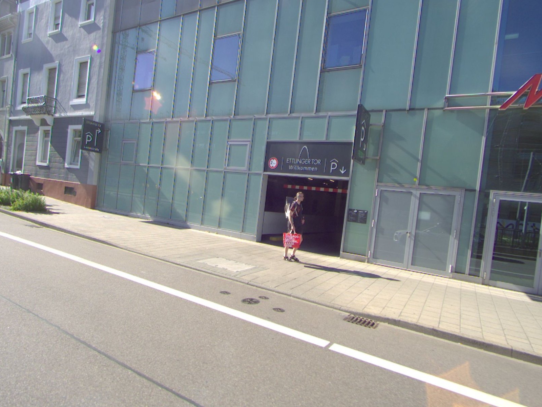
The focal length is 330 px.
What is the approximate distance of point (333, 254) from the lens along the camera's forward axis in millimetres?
11801

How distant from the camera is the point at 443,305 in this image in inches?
263

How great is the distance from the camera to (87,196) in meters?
17.7

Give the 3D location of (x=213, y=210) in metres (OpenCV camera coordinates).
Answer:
(-2.37, 0.28, 13.67)

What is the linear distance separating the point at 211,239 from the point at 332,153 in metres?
5.11

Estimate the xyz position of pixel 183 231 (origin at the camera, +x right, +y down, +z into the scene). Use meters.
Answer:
(-3.51, 1.09, 13.16)

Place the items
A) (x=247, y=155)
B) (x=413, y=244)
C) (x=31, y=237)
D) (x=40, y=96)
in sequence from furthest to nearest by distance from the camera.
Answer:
(x=40, y=96)
(x=247, y=155)
(x=413, y=244)
(x=31, y=237)

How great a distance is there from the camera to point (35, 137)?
2083 centimetres

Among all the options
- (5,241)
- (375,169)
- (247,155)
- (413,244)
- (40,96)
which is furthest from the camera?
(40,96)

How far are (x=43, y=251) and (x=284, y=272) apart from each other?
5485 millimetres

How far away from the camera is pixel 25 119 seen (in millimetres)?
21517

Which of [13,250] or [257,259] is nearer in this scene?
[13,250]

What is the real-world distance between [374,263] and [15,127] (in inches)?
969

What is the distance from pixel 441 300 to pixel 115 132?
16.4 m

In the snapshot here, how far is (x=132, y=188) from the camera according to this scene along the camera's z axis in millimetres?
16209

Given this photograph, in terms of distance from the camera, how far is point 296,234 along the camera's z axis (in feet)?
31.5

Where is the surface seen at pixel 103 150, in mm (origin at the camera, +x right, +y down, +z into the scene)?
(-8892, -2693, 17483)

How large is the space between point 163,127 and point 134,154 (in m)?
2.21

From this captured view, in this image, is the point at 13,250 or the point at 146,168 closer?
the point at 13,250

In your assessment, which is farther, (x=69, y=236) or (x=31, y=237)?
(x=69, y=236)

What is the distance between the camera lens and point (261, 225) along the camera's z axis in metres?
12.7

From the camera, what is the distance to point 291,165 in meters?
12.0

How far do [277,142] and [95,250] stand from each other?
6.99m
